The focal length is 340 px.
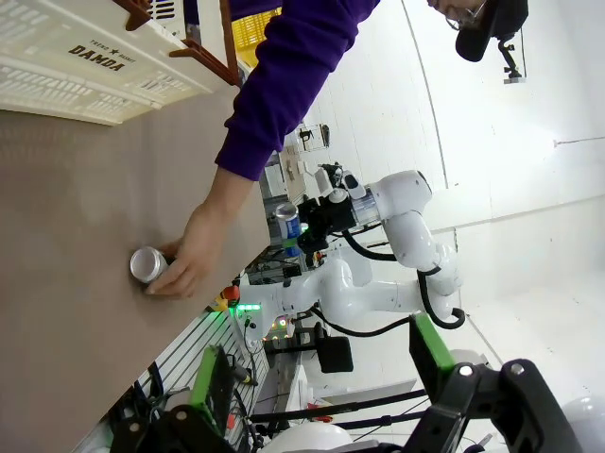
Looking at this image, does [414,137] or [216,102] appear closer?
[216,102]

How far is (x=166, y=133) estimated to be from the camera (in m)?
0.602

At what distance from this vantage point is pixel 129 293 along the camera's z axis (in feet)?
1.425

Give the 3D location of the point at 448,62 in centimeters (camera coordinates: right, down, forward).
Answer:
(191.3, -252.2, 399.1)

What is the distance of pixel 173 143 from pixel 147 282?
11.94 inches

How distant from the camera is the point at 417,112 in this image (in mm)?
4328

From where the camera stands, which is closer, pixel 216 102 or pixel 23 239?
pixel 23 239

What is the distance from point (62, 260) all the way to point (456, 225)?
198.03 inches

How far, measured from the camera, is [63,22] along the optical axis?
6.00 inches

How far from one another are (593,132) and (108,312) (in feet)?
19.642

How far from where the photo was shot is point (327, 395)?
4.069ft

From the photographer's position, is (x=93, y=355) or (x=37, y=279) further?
(x=93, y=355)

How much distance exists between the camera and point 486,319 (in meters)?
4.345

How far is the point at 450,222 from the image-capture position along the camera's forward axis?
4.725 meters

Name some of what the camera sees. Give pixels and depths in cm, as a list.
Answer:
- green can [146,264]: 44.7 cm

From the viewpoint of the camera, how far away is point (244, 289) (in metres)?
1.164

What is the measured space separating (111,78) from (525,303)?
532.6 centimetres

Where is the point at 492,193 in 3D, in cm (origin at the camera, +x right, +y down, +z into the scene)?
(265.6, -74.2, 444.0)
